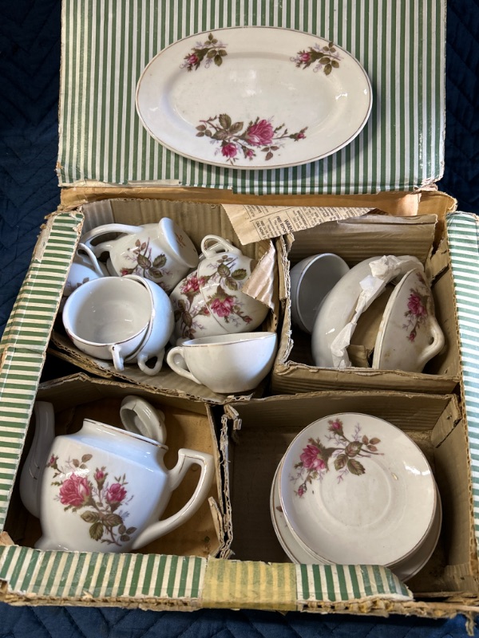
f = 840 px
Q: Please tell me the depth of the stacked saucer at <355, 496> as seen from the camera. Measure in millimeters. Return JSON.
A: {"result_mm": 544}
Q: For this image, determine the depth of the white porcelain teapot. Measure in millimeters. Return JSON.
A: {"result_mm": 512}
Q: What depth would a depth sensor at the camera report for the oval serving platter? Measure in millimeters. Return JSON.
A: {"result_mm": 612}
